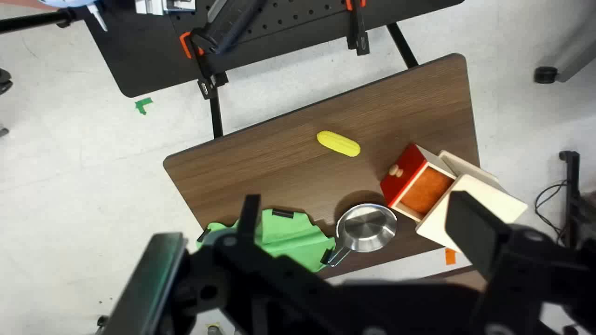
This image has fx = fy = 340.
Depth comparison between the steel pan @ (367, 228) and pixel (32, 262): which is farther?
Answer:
Pixel (32, 262).
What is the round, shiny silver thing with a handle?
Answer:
It is a small metal pan.
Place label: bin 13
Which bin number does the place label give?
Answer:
The label gives bin 13.
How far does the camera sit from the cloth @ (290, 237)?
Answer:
Approximately 80.5 centimeters.
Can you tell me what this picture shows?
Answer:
A robot gripper's camera looks down on a wood-grain table holding a yellow corn-like object, a small metal pan, a green cloth and a little wooden drawer box, with a black perforated surface nearby.
